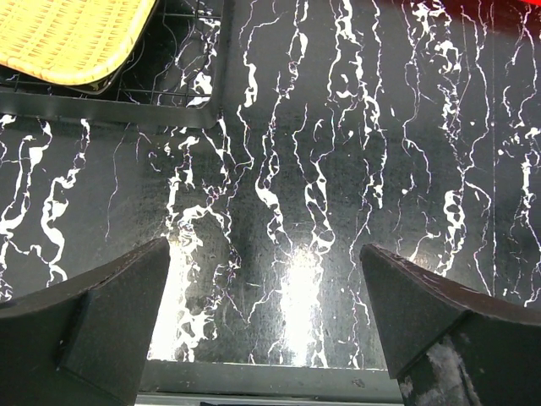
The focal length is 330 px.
**Question:** Tell me how far it is between the surface at (331, 275) and the surface at (127, 172). In cm, please. Number only.
**Answer:** 24

**Question:** Quick one: depth of the surface at (388, 238), in cm? Number only.
**Answer:** 37

**Question:** Could you tell me how far apart the surface at (388, 238) and the surface at (424, 155) really are, in cm? Number only.
**Answer:** 11

